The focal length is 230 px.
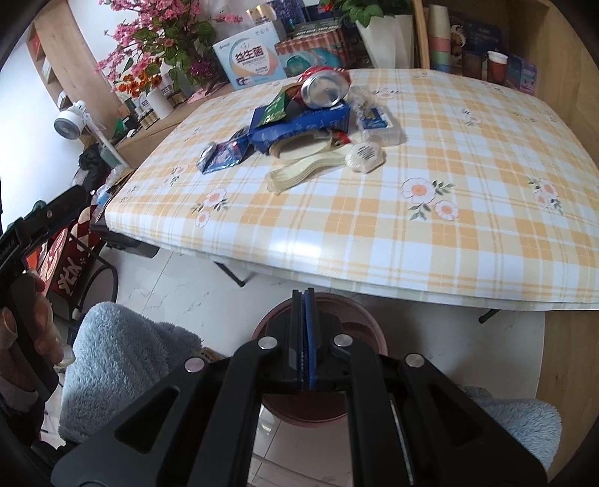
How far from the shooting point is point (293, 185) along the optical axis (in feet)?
0.92

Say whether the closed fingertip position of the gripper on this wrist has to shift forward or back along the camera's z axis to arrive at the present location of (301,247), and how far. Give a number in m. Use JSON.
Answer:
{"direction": "forward", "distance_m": 0.103}

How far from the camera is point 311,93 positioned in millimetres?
274

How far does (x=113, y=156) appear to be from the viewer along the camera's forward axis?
1.27 m

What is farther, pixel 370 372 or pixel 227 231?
pixel 227 231

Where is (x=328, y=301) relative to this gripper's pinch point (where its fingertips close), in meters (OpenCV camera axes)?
(0.055, 0.084, 0.311)

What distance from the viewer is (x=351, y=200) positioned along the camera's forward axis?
242 mm

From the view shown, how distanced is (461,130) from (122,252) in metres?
1.74

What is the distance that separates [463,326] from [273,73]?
104.5 cm

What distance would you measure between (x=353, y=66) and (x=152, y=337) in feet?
3.00

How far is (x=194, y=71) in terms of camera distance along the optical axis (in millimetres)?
838

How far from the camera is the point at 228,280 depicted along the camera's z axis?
0.84 metres

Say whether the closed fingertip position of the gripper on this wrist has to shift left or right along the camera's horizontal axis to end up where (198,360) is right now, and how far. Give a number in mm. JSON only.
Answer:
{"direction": "left", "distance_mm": 35}

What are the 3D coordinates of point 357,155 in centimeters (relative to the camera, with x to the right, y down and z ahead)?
(6.8, -10.0, 25.4)

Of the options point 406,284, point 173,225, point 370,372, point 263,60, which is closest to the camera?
point 370,372

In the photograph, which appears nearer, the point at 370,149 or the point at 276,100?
the point at 370,149

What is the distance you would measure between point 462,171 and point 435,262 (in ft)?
0.44

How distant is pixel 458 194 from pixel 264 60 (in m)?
0.79

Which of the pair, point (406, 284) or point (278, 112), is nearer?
point (406, 284)

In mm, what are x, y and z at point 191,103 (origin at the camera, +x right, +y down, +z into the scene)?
(-570, -719, 963)

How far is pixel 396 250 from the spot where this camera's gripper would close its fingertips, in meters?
0.11

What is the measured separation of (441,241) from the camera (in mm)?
185

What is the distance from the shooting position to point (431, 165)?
9.37 inches

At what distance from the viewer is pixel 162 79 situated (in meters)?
0.94

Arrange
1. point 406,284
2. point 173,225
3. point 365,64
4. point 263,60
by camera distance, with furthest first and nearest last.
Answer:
1. point 263,60
2. point 365,64
3. point 173,225
4. point 406,284

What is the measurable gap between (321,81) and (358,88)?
54 millimetres

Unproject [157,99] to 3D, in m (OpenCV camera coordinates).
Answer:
(-0.803, -0.793, 0.936)
